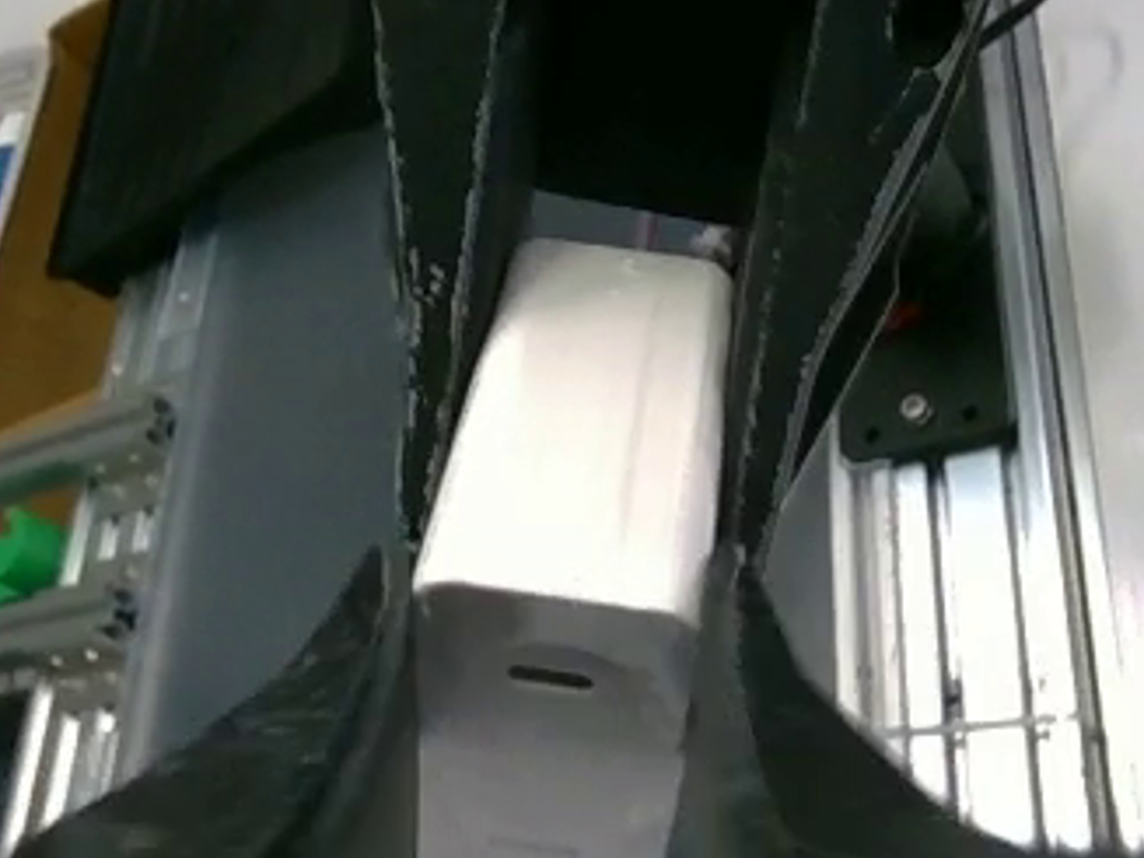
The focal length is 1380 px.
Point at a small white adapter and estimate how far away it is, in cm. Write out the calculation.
Position in the image: (572, 527)
Edge pixels: (420, 550), (697, 587)
Apparent size = √((697 − 420)² + (587 − 550)²) = 279 px
Real size ≈ 2.6 cm
Depth = focal length × real size / apparent size = 1380 × 2.6 / 279 = 12.9 cm
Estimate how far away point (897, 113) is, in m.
0.15
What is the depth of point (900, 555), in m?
0.53
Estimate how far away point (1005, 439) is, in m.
0.52
